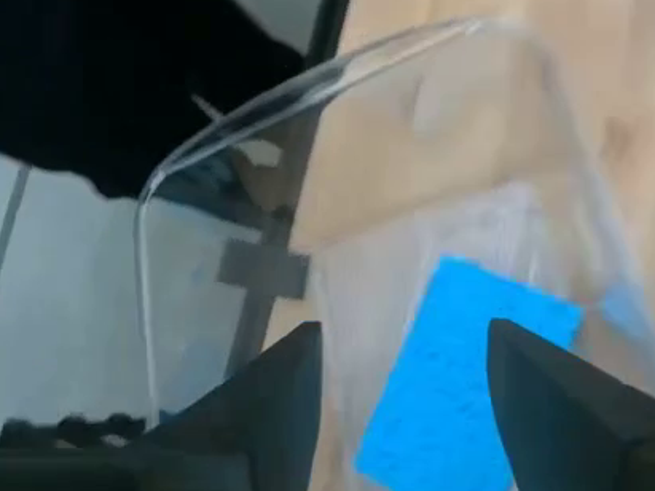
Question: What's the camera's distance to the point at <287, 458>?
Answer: 0.073 m

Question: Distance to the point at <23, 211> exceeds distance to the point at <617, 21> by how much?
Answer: 1.659 m

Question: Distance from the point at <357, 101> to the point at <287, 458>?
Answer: 0.239 m

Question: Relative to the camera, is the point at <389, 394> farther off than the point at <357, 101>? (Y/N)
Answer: N

